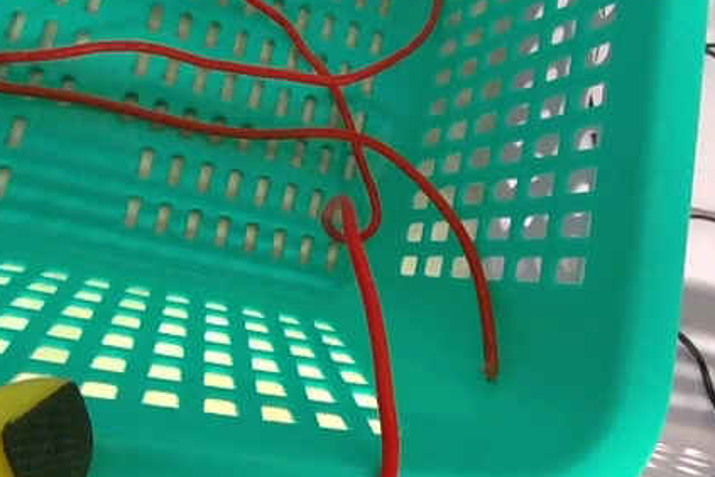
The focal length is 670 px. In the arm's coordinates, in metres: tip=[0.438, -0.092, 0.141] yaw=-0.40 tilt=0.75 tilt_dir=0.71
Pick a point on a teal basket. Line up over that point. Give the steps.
Teal basket: pixel (154, 266)
Where the gripper would land: (367, 398)
Error right in the picture ≈ -0.034 m
Error up in the picture ≈ 0.028 m
Picture right, in the arm's axes = (cos(yaw), sin(yaw)) = (cos(-0.40), sin(-0.40)) = (0.921, -0.389)
Picture up, in the arm's axes = (-sin(yaw), cos(yaw)) = (0.389, 0.921)
Move = error right * picture right + error up * picture up = -0.034 * (0.921, -0.389) + 0.028 * (0.389, 0.921) = (-0.020, 0.039) m
New position = tip + move = (0.438, -0.092) + (-0.020, 0.039) = (0.418, -0.053) m
Distance to move = sqrt((-0.020)^2 + 0.039^2) = 0.044 m
Lined up to begin with (within 0.02 m)? 0.044 >= 0.02, so no
